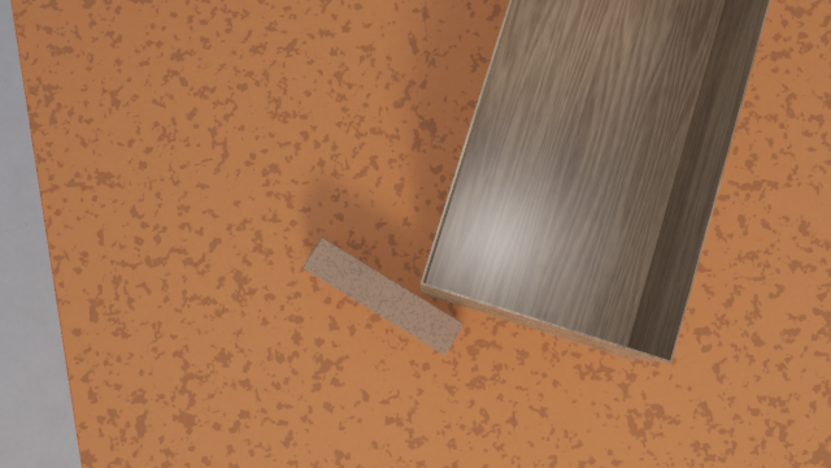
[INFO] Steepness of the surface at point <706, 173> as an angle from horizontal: 90°
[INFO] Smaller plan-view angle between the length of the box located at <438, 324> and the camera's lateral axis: 31°
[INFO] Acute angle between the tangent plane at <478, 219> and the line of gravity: 90°
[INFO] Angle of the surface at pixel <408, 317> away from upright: 90°
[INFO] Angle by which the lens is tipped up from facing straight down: 7°
